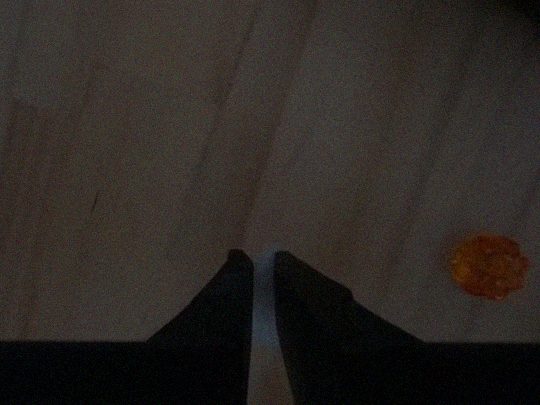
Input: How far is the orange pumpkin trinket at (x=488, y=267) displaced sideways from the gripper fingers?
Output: 3.0 inches right
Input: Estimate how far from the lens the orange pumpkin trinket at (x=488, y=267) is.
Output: 4.9 inches
